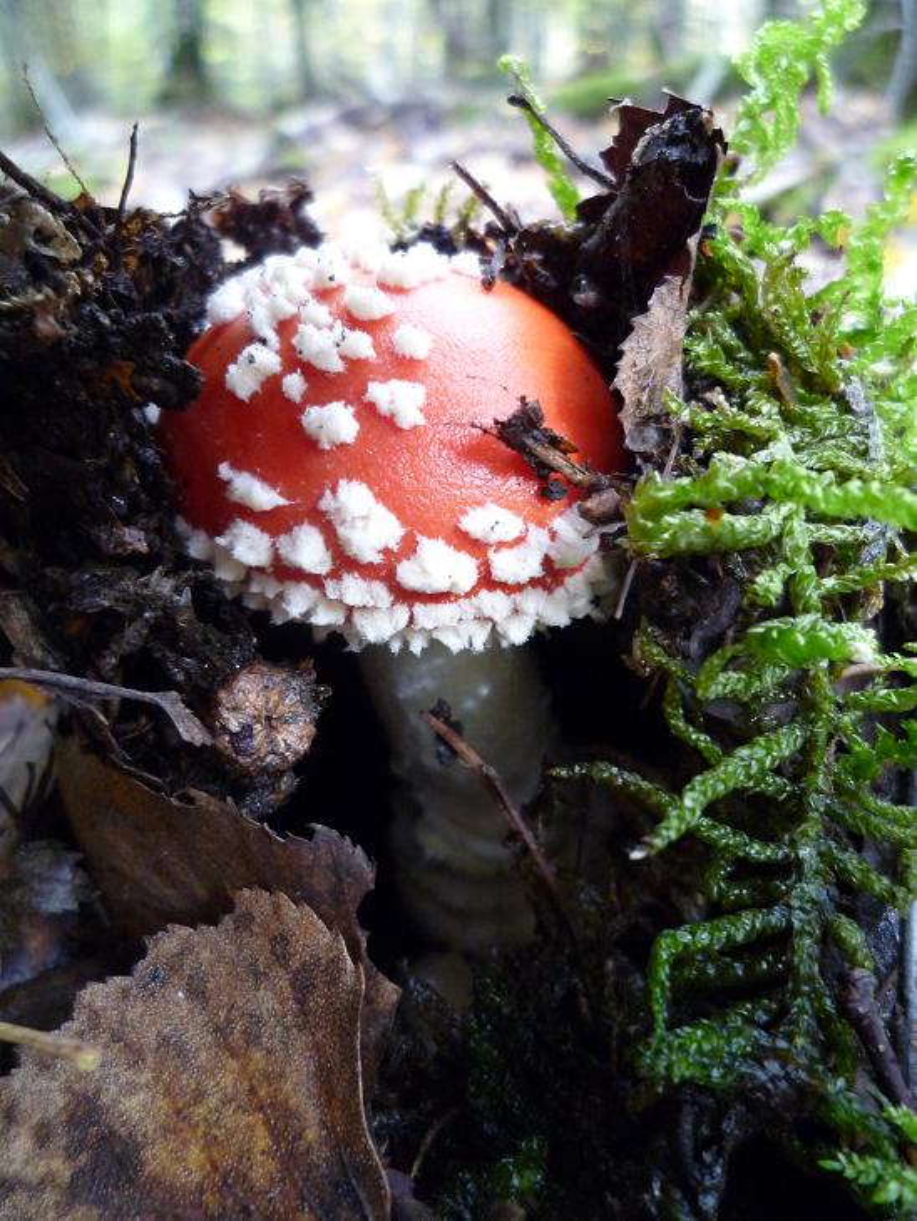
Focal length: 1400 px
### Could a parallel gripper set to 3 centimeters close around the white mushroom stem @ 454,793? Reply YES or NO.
YES

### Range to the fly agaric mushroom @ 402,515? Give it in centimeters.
around 14.1 centimeters

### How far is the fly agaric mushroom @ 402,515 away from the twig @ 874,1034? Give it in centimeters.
around 6.6 centimeters

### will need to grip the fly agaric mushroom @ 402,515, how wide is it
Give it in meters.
around 0.045 meters

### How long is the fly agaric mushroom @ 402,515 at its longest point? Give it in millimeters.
around 74 millimeters

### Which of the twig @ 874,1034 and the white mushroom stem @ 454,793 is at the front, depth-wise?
the twig

